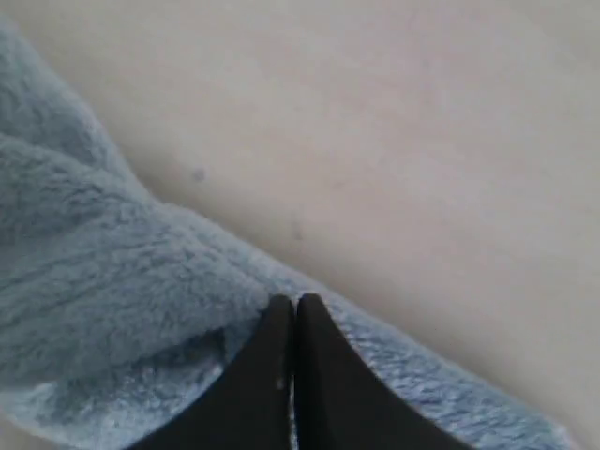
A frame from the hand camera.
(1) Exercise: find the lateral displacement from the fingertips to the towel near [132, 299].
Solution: 5 cm left
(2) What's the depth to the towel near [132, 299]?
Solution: ~13 cm
